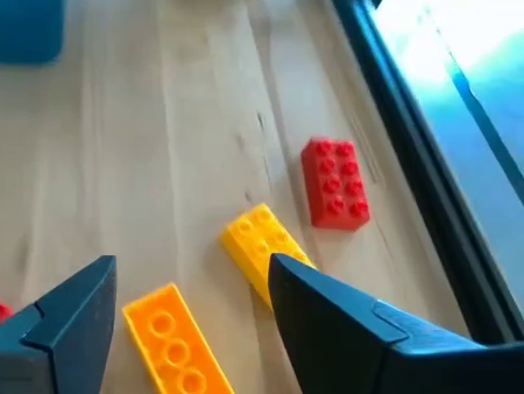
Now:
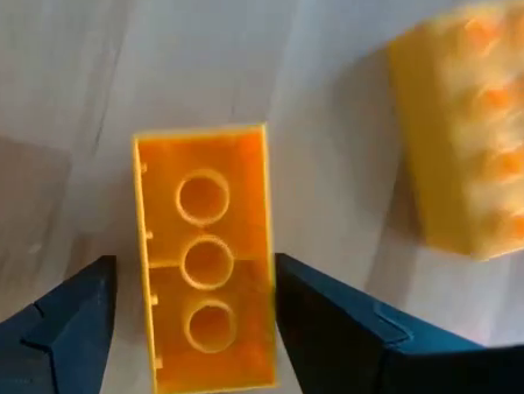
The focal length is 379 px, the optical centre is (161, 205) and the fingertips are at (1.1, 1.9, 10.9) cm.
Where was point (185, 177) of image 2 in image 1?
[151, 317]
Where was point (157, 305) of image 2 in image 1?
[164, 383]
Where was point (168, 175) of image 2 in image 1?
[140, 318]
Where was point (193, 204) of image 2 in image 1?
[160, 328]
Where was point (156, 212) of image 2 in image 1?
[145, 338]
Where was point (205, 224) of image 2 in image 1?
[168, 335]
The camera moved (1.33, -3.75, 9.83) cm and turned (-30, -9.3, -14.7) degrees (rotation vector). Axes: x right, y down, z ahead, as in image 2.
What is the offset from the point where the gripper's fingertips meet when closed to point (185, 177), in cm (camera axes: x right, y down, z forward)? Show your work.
In image 1: (151, 317)
Lens distortion: small
With the camera's turn undone = (151, 317) rotated by (30, 9.3, 14.7) degrees = (211, 118)
Disparity in y = 118 - 177 = -59 px
Pixels from centre = 118 - 205 = -87 px
Depth = (focal length * move down - pixels from centre * move ahead) / disparity = (379 * (-3.75) - (-87) * 9.83) / (-59) = (-1421.25 - (-855.21)) / (-59) = -566.04 / (-59) = 9.6 cm
Right of the camera = (x - centre x) * depth / focal length = (185 - 161) * 9.6 / 379 = 0.6 cm
Down from the camera = (y - centre y) * depth / focal length = (177 - 205) * 9.6 / 379 = -0.7 cm
Offset = (right, down, depth) - fingertips = (0.6, -0.7, 9.6) - (1.1, 1.9, 10.9) = (-0.5, -2.6, -1.3) cm
Between the fingers? no
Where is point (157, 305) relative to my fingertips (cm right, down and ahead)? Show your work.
In image 1: (164, 383)
Lens distortion: small
With the camera's turn undone = (164, 383) rotated by (30, 9.3, 14.7) degrees = (207, 178)
Disparity in y = 178 - 305 = -127 px
Pixels from centre = 178 - 205 = -27 px
Depth = (focal length * move down - pixels from centre * move ahead) / disparity = (379 * (-3.75) - (-27) * 9.83) / (-127) = (-1421.25 - (-265.41)) / (-127) = -1155.84 / (-127) = 9.1 cm
Right of the camera = (x - centre x) * depth / focal length = (157 - 161) * 9.1 / 379 = -0.1 cm
Down from the camera = (y - centre y) * depth / focal length = (305 - 205) * 9.1 / 379 = 2.4 cm
Offset = (right, down, depth) - fingertips = (-0.1, 2.4, 9.1) - (1.1, 1.9, 10.9) = (-1.2, 0.5, -1.8) cm
Between the fingers? yes
